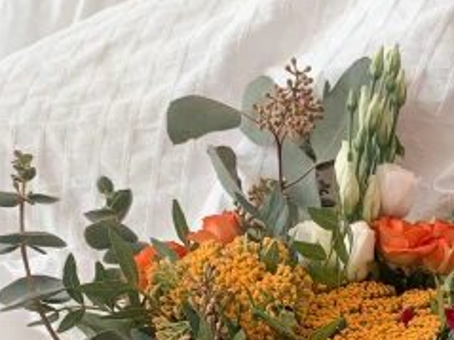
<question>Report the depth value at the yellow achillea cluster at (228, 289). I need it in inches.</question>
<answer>About 37.9 inches from the camera.</answer>
